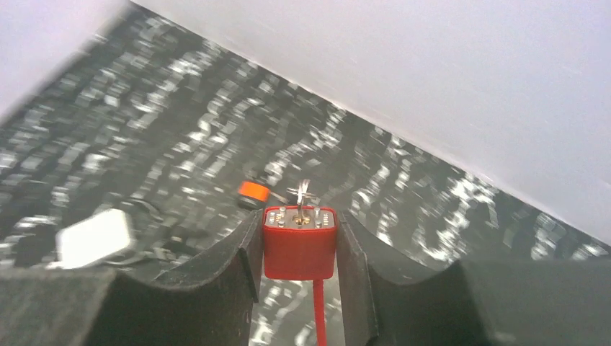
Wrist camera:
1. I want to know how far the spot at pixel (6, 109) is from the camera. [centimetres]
It's 65.7 centimetres away.
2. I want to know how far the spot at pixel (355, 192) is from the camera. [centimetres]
It's 52.2 centimetres away.
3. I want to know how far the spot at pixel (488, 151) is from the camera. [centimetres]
It's 46.4 centimetres away.
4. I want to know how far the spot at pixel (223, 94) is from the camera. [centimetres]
It's 62.5 centimetres away.
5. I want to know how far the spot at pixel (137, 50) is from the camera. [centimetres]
It's 69.3 centimetres away.
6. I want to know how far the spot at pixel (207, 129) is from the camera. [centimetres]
It's 59.5 centimetres away.
